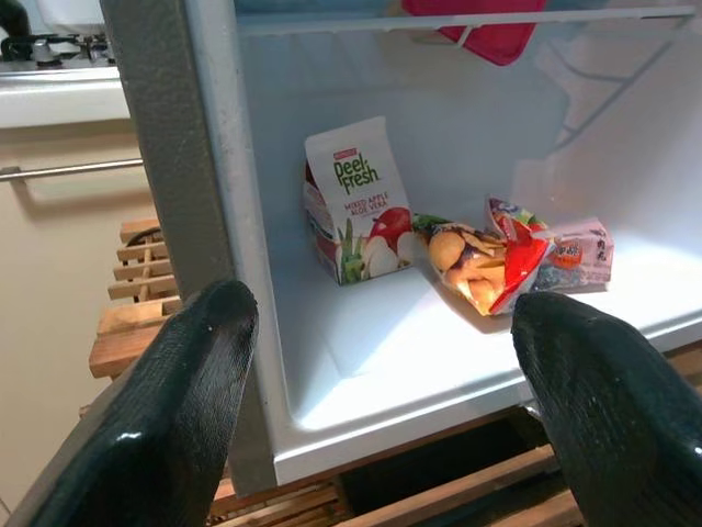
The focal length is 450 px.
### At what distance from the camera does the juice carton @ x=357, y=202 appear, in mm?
Looks like 342 millimetres.

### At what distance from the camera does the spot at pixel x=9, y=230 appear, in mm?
Looks like 540 millimetres.

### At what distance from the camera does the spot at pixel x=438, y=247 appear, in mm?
Looks like 324 millimetres.

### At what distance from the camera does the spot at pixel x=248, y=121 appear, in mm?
Looks like 157 millimetres.

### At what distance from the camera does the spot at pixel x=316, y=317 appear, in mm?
Looks like 323 millimetres.

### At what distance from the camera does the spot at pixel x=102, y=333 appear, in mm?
Looks like 368 millimetres.

